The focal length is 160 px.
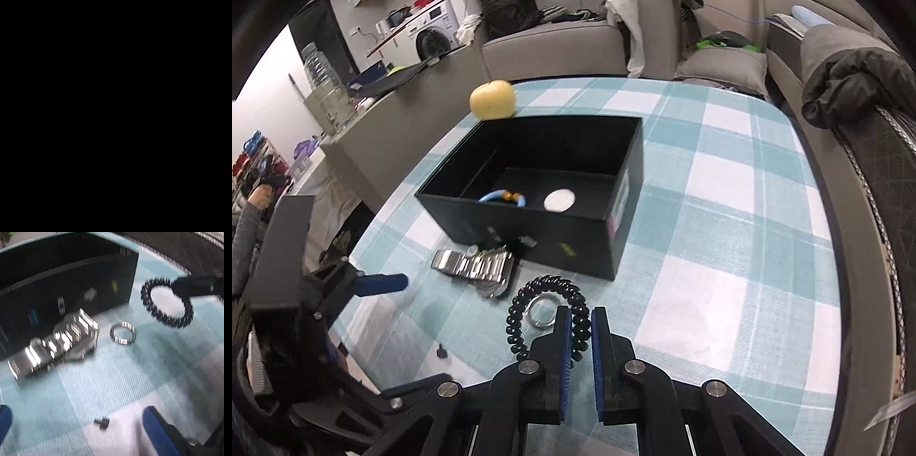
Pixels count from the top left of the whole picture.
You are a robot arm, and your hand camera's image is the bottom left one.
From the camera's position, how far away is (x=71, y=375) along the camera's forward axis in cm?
13.9

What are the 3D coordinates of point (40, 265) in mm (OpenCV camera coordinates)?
(-97, -120, 201)

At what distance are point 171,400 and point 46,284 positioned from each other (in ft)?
0.486

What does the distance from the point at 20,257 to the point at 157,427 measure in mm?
241

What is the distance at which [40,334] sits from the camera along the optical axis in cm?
14.8

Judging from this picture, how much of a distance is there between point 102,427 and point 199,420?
98 mm

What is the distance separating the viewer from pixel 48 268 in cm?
21.4

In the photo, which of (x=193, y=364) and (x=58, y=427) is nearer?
(x=58, y=427)

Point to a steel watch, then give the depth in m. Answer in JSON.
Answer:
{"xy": [55, 342], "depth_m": 0.134}

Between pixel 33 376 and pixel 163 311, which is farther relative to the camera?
pixel 163 311

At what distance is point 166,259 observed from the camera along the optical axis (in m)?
0.608

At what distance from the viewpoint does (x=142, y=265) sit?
0.962 feet

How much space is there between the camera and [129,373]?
0.489 feet

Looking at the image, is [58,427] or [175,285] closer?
[58,427]

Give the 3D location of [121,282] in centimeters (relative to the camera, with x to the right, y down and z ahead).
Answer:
(1.3, -6.8, 17.1)

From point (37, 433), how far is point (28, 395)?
35 mm

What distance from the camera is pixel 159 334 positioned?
7.26 inches

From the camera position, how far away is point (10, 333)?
0.121 m
